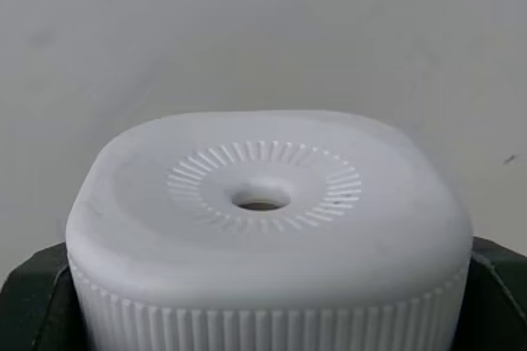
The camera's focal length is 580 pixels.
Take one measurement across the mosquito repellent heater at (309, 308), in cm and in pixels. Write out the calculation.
Physical size ≈ 4.8 cm
Edge pixels: (87, 326), (463, 296)
Size in the image = √((463 - 87)² + (326 - 296)²) = 377 px
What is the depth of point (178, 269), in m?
0.065
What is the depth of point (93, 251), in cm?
6.9
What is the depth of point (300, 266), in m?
0.065
